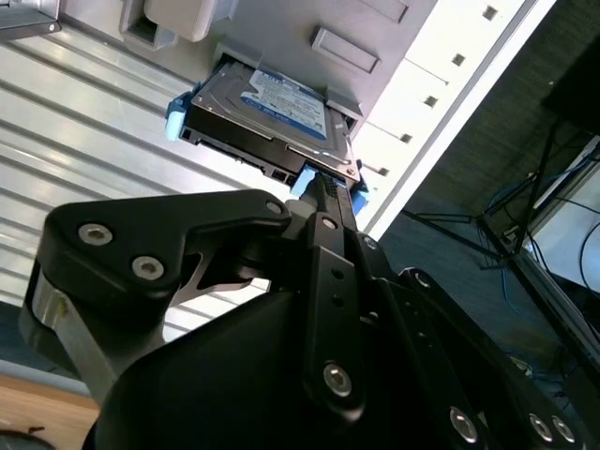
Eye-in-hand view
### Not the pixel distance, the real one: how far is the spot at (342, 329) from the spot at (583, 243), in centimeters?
Best guess: 151.2 cm.

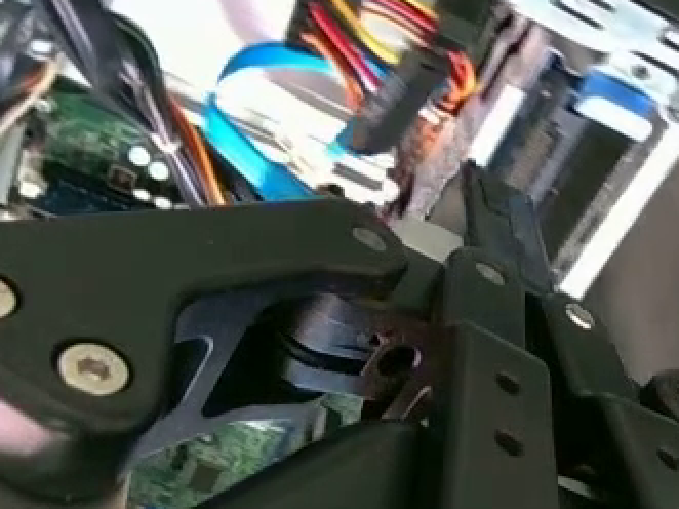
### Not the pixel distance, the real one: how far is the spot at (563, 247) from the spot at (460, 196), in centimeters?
Best guess: 6.3 cm.

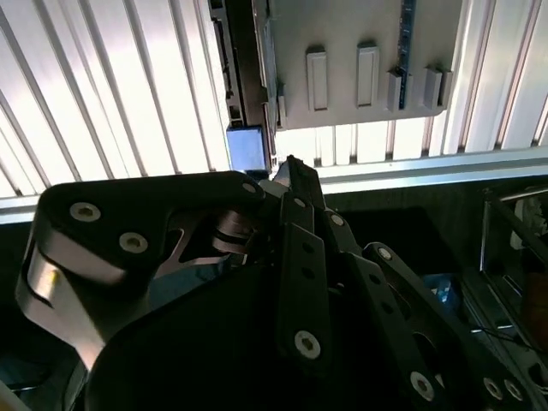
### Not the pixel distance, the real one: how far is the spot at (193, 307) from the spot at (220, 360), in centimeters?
Best guess: 1.3 cm.

